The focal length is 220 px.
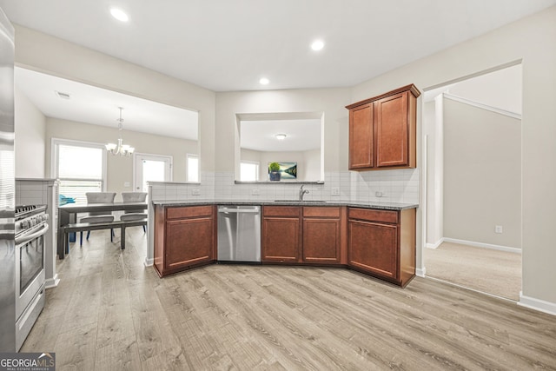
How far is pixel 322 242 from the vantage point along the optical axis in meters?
2.97

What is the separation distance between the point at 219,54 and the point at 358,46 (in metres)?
1.61

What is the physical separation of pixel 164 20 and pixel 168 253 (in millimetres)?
2443

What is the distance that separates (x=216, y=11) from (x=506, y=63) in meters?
2.83

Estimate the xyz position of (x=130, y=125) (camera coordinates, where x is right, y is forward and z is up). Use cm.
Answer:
(-382, 583, 156)

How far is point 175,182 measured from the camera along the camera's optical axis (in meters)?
3.28

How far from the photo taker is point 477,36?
233 centimetres

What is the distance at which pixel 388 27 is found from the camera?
220cm

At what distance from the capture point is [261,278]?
264 cm

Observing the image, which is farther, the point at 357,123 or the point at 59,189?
the point at 59,189

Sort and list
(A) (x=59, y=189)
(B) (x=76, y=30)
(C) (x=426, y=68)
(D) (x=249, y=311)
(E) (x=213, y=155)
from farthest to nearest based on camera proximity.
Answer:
(A) (x=59, y=189) → (E) (x=213, y=155) → (C) (x=426, y=68) → (B) (x=76, y=30) → (D) (x=249, y=311)

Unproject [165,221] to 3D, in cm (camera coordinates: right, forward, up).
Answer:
(-132, 264, -42)

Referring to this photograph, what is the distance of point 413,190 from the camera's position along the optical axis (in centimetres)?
281

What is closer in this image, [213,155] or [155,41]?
[155,41]

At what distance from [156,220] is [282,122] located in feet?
12.7

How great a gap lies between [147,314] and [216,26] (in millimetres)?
2720

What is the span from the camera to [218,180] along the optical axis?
360 centimetres

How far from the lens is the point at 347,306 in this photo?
203 centimetres

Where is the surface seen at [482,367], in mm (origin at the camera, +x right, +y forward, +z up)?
(1218, 1337, -1086)

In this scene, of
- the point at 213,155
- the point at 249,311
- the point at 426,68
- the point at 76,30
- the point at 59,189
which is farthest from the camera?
the point at 59,189

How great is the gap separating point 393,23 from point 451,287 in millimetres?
2792

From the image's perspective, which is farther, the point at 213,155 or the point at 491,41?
the point at 213,155

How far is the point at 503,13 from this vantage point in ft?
6.68
